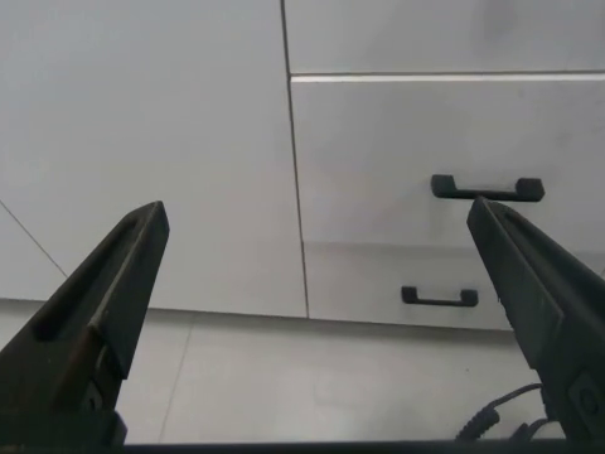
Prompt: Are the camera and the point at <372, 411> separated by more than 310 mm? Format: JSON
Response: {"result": true}

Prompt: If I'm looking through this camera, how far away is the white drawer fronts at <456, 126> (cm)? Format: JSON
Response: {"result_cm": 38.0}

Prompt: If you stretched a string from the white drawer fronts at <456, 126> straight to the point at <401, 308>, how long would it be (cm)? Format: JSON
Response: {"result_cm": 33.7}

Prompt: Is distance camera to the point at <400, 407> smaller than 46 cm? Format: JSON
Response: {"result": false}

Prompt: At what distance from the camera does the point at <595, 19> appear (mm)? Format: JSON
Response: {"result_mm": 307}

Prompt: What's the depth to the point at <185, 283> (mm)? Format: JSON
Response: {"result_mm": 626}

